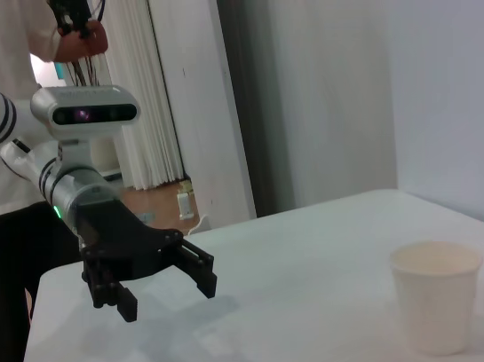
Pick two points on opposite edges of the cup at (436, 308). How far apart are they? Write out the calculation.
Actual size ≈ 10.0 cm
Endpoints: (436, 242), (436, 354)
Size in pixels = 354 - 242 = 112 px
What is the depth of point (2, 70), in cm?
101.0
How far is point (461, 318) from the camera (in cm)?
45.8
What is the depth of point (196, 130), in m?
2.77
